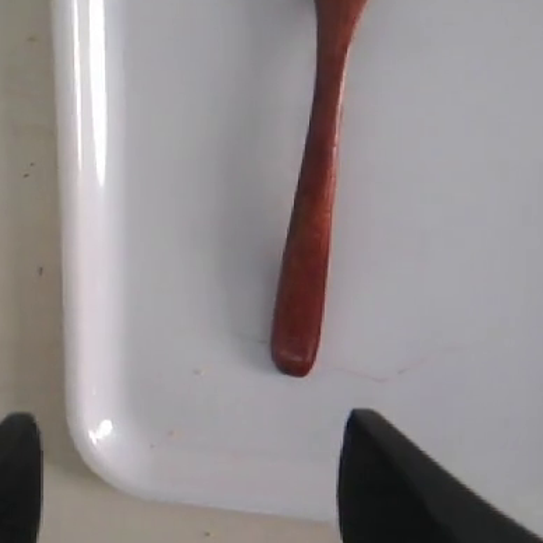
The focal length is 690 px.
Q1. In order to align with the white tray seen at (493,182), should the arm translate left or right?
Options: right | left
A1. right

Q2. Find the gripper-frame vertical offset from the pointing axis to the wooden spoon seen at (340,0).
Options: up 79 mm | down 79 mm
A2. up 79 mm

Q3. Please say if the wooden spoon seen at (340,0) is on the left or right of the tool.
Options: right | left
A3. right

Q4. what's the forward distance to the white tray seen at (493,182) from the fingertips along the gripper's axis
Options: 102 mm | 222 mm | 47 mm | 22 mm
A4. 102 mm

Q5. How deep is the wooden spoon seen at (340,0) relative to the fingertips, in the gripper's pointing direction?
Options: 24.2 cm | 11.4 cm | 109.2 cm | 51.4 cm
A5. 11.4 cm

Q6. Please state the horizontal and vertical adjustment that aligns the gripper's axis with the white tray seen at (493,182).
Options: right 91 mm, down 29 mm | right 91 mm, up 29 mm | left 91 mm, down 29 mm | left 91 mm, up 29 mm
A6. right 91 mm, up 29 mm

